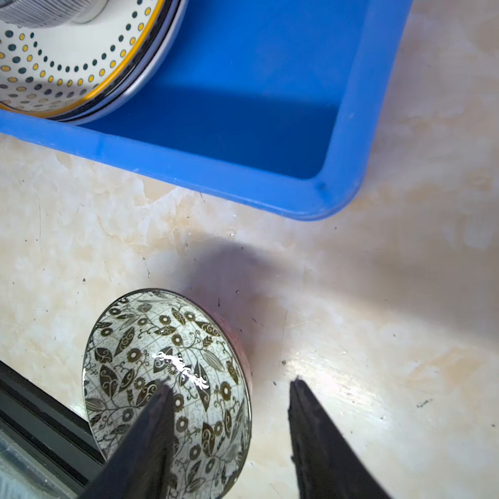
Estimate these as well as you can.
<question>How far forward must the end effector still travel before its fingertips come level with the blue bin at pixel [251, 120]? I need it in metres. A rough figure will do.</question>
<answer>Around 0.15 m to go.</answer>
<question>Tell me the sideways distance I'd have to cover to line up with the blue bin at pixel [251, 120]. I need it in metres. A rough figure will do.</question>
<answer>Probably 0.02 m to the right.</answer>
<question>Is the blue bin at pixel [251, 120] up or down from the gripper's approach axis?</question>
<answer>You'd move up.</answer>
